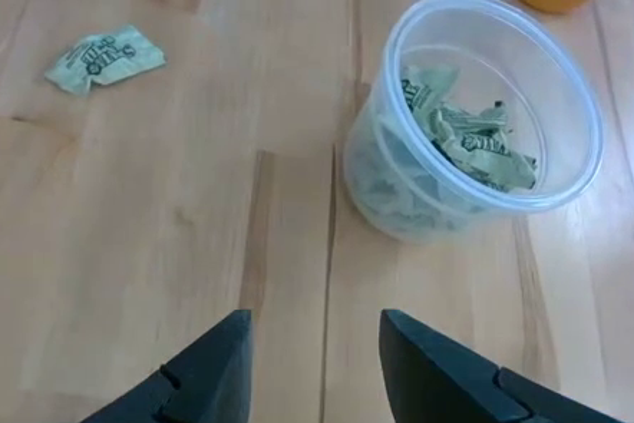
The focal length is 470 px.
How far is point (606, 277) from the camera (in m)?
0.29
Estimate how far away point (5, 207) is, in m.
0.21
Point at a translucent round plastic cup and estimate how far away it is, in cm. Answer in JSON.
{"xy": [420, 200], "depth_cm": 20.1}
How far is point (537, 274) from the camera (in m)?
0.28
